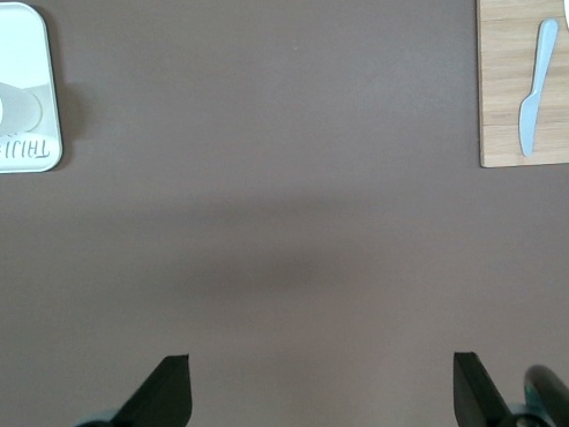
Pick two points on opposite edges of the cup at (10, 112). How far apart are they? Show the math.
True size ≈ 6.2 cm
Edges: (10, 85), (10, 133)
Apparent size = 133 − 85 = 48 px
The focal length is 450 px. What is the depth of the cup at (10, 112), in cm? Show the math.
Distance = focal length × true size / apparent size = 450 × 6.2 / 48 = 58.1 cm
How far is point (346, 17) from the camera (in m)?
0.581
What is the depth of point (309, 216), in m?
0.619
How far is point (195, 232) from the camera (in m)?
0.626
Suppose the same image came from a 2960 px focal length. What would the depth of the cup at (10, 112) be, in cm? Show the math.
Distance = focal length × true size / apparent size = 2960 × 6.2 / 48 = 382.3 cm
